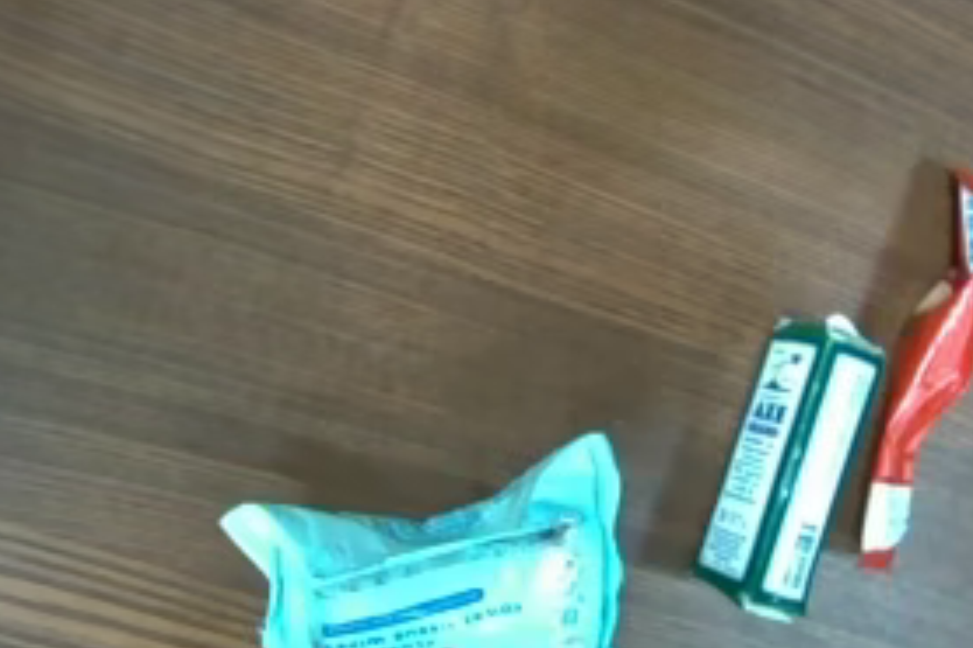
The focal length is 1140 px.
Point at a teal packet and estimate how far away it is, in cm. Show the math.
Position in the image: (481, 583)
Opposite edges: (267, 618), (618, 548)
Apparent size = √((618 - 267)² + (618 - 548)²) = 358 px
Physical size ≈ 10.8 cm
Depth = focal length × physical size / apparent size = 1140 × 10.8 / 358 = 34.4 cm
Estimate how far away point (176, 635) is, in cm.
35.7
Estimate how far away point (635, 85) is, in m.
0.379
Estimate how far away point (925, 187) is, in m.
0.415
